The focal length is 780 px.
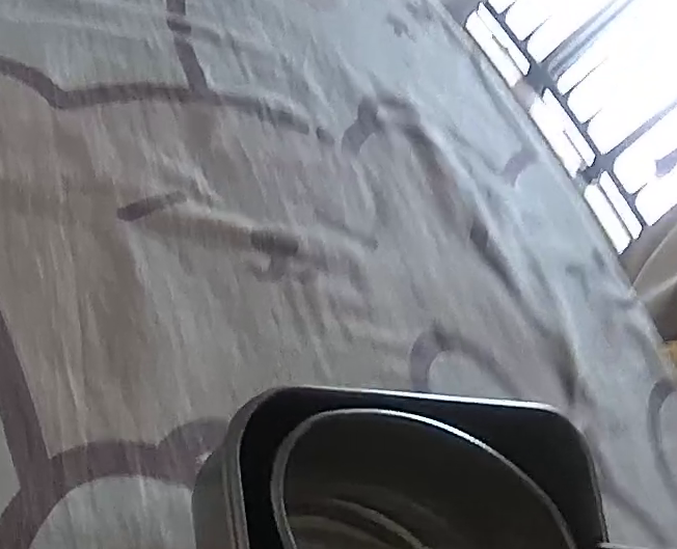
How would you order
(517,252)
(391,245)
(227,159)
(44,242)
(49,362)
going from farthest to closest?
1. (517,252)
2. (391,245)
3. (227,159)
4. (44,242)
5. (49,362)

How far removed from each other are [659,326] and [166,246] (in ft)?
6.985

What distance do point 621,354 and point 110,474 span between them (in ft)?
1.192

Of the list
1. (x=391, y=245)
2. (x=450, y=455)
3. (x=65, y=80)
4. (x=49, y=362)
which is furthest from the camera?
(x=391, y=245)

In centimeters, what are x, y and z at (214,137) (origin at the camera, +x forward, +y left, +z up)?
(35.8, 5.6, 6.5)

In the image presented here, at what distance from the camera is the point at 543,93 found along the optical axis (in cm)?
276.5

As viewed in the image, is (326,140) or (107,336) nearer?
(107,336)

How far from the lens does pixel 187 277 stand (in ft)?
0.970

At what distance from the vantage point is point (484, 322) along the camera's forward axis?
1.317ft

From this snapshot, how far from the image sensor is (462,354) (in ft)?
1.224

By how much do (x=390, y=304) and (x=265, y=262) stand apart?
0.068 m

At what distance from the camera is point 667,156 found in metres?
2.334

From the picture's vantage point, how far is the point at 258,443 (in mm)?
180

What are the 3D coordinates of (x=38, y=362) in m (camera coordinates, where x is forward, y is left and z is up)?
(0.235, 0.096, -0.026)

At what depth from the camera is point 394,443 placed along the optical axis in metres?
0.200

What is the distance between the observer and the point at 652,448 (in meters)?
0.444

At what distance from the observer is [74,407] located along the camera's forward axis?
233 mm

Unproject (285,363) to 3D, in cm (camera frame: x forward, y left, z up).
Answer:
(29.8, 2.1, -3.4)

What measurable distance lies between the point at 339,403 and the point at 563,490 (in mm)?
78

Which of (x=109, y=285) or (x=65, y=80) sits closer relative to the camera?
(x=109, y=285)

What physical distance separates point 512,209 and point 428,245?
115 mm

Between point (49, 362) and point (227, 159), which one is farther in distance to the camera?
point (227, 159)

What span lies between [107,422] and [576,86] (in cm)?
277.3
